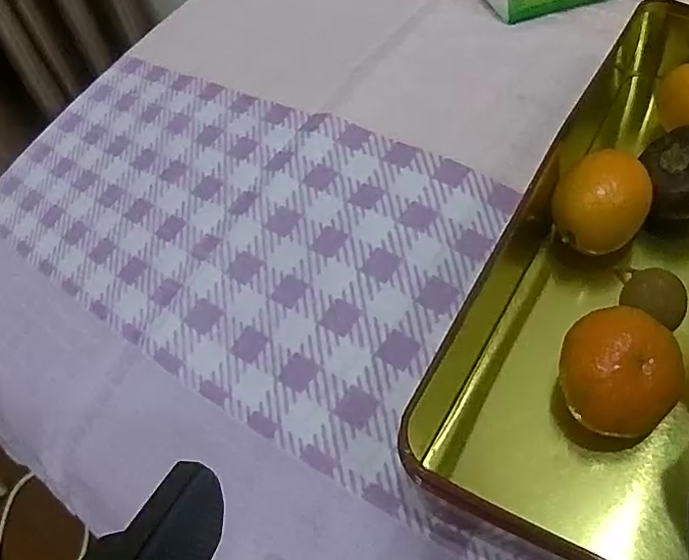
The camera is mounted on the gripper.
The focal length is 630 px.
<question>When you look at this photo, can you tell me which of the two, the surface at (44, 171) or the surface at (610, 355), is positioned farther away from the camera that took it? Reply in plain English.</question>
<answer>The surface at (44, 171) sits farther back.</answer>
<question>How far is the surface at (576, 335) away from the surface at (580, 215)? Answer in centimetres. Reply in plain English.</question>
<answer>roughly 5.0 centimetres</answer>
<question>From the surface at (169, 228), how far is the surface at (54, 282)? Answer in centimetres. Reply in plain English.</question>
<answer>It comes to 6.5 centimetres.</answer>
